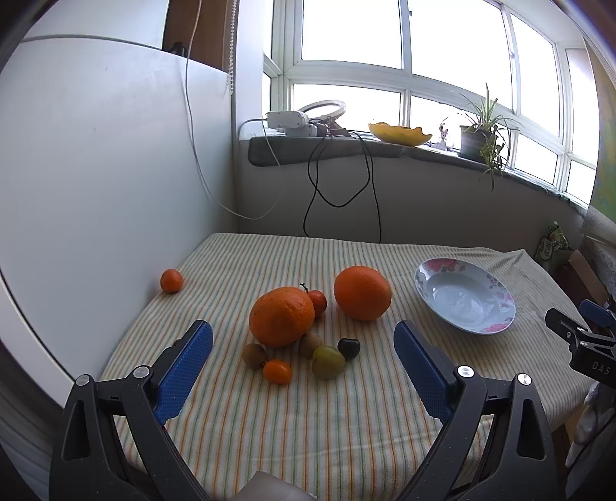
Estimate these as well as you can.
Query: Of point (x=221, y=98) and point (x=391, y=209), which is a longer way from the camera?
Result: point (x=391, y=209)
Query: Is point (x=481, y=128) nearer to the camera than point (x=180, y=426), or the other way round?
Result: point (x=180, y=426)
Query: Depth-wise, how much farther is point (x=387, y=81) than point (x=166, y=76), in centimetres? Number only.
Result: 73.3
